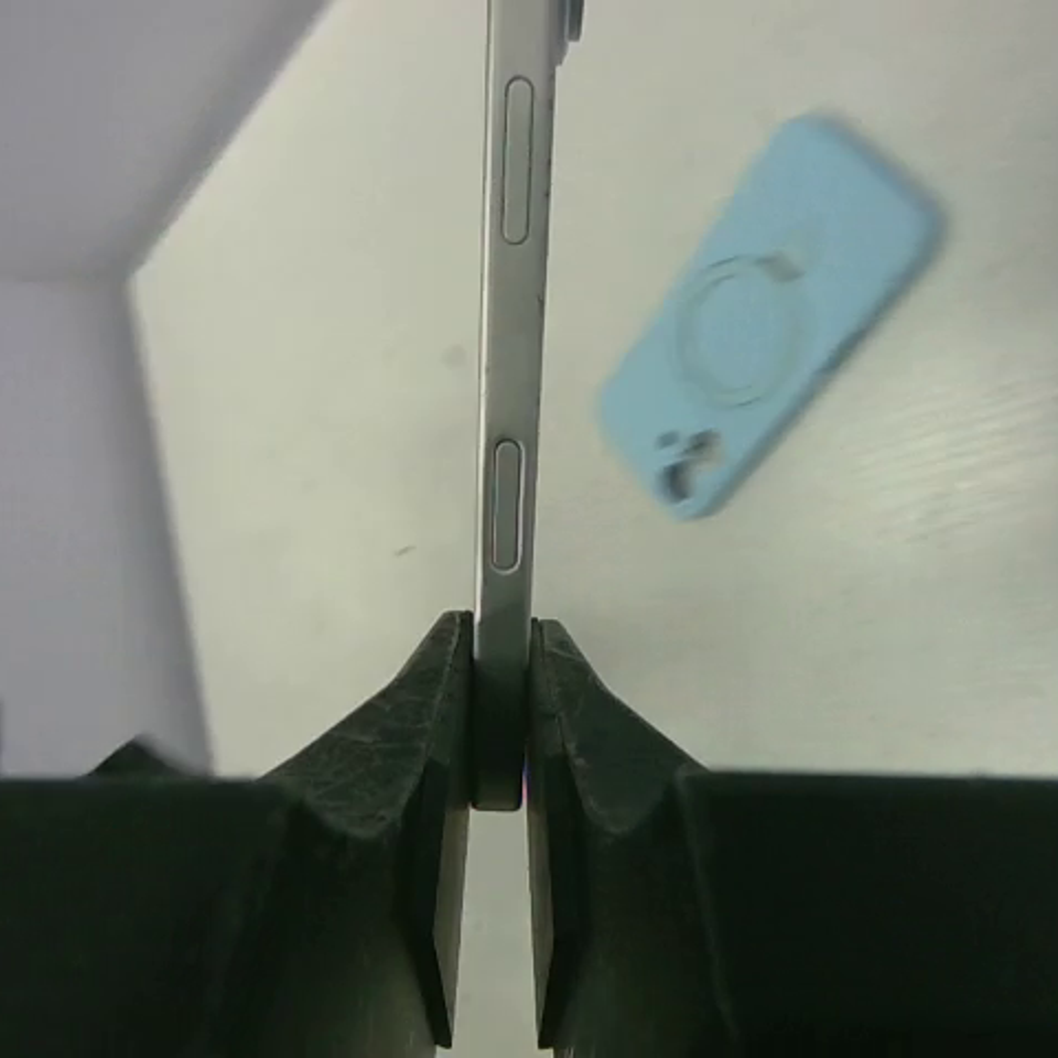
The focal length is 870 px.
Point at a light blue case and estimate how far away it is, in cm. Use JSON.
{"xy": [823, 232], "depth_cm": 31.2}
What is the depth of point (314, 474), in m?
0.614
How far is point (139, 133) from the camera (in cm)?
66.3
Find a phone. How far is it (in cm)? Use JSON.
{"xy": [530, 31], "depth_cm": 10.2}
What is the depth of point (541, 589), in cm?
44.4
